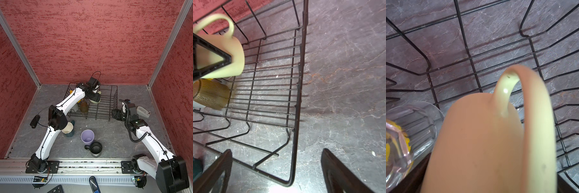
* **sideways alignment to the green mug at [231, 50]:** 3.5 inches to the left.
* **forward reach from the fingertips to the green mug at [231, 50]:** 6.5 inches.
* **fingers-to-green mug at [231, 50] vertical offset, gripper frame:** 2.6 inches up.
